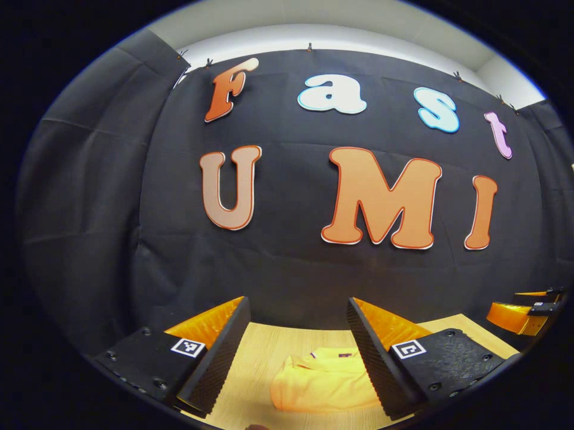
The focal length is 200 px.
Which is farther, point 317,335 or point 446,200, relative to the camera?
point 317,335

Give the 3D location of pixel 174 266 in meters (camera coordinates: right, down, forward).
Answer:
(-0.455, 0.226, 0.647)

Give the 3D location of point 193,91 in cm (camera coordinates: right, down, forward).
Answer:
(-46.0, -66.7, 64.9)

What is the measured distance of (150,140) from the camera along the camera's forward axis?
2.080ft

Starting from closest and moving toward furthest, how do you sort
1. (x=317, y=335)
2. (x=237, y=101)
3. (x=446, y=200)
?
(x=446, y=200) < (x=317, y=335) < (x=237, y=101)

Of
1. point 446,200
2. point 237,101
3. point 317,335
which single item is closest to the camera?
point 446,200

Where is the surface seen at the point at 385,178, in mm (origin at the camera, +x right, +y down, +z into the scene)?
(291, -126, 504)

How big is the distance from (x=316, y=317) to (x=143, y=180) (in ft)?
2.989

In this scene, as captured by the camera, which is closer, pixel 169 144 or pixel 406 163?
pixel 406 163

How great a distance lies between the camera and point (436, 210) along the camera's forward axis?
0.461 m

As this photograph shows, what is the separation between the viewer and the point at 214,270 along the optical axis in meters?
0.645

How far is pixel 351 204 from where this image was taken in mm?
526

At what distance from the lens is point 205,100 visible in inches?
26.03

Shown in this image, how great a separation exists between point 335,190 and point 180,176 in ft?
1.901

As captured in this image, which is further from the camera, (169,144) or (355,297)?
(169,144)

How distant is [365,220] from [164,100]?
3.503 feet

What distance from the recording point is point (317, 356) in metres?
0.412

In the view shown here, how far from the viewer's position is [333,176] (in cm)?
54.3

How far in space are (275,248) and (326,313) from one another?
0.307 meters

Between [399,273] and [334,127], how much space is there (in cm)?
57.1

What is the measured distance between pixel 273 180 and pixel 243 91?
48.3 cm

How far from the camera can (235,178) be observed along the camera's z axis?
622 millimetres

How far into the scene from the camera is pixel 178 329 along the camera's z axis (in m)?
0.076
